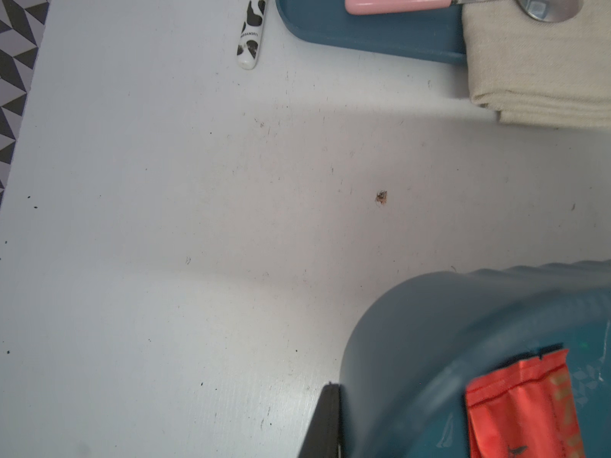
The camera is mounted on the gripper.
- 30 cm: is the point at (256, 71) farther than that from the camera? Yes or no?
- No.
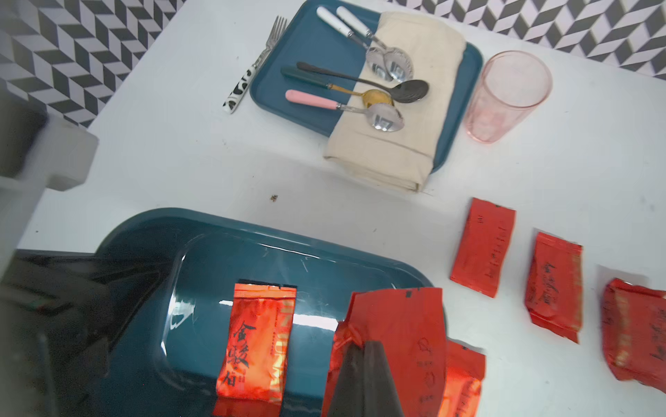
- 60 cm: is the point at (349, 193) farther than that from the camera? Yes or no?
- No.
